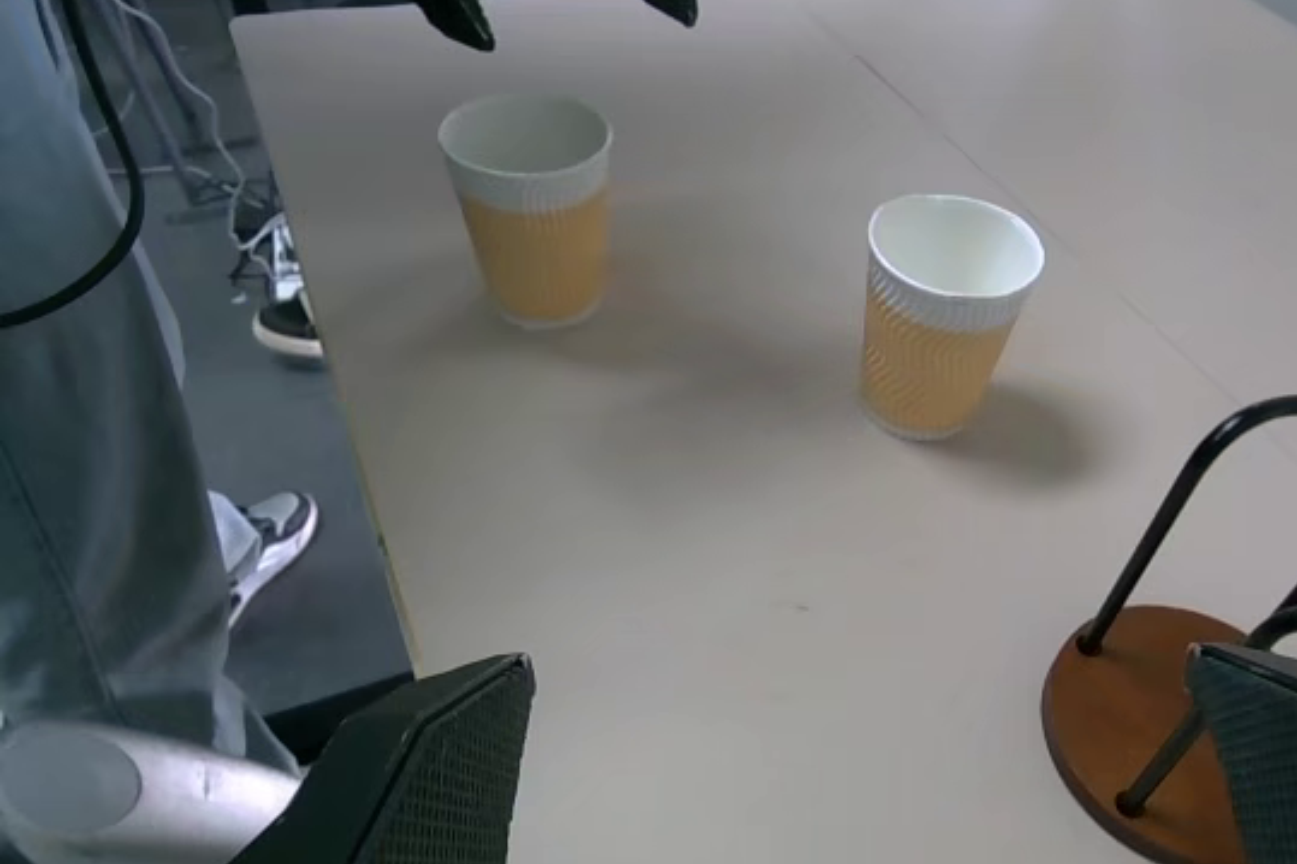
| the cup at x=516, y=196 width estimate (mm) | 62 |
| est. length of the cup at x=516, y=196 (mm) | 106 |
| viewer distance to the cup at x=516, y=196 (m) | 0.389 |
